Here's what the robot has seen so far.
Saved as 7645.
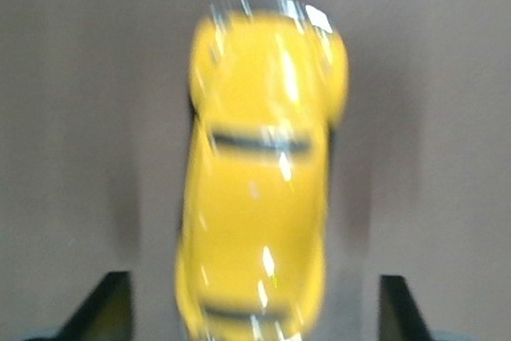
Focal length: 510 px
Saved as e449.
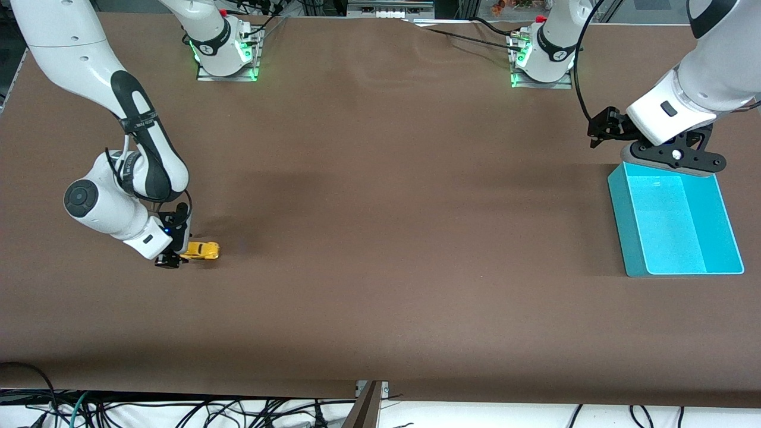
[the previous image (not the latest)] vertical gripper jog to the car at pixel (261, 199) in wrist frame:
Up: 0.038 m.
